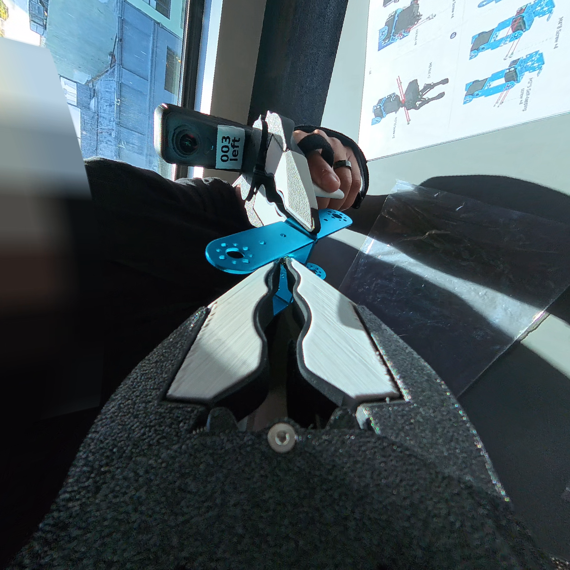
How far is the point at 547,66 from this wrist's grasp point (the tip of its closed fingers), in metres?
0.274

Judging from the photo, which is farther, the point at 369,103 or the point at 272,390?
the point at 272,390

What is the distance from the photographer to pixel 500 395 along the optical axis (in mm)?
223

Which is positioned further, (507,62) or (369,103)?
(369,103)

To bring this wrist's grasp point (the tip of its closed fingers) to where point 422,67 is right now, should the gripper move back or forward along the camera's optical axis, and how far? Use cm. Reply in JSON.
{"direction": "forward", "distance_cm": 10.5}

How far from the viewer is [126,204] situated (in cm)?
32.1

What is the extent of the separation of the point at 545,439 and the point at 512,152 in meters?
0.250

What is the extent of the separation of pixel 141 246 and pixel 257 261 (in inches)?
10.98

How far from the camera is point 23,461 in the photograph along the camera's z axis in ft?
0.666

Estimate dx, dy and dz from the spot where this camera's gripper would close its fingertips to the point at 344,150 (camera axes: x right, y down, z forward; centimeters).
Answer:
(6.2, -12.3, 9.3)

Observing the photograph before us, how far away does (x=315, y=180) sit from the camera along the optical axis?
17.8 centimetres

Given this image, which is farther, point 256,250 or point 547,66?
point 547,66

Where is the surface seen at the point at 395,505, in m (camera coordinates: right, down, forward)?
(0.020, 0.039, 0.042)

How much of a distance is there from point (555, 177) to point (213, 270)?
0.386m

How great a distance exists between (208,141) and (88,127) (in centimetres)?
173.2

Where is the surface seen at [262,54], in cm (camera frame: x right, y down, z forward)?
(-14.0, -145.6, 151.3)

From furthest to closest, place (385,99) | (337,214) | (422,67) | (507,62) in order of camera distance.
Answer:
(385,99) → (422,67) → (507,62) → (337,214)

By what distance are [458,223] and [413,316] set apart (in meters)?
0.107

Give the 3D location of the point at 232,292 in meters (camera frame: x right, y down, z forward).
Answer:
(-0.023, 0.003, 0.103)

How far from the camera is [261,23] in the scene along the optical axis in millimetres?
1427

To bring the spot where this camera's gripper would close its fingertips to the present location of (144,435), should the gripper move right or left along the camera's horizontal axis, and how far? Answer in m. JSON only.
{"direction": "left", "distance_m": 0.032}

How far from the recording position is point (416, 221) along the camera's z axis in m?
0.268

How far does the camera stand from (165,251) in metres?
0.337

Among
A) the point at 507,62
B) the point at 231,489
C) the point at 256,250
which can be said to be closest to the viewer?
the point at 231,489

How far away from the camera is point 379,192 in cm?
29.6

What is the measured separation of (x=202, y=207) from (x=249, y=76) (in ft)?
5.195

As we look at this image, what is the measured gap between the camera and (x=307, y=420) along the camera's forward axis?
35.9 cm
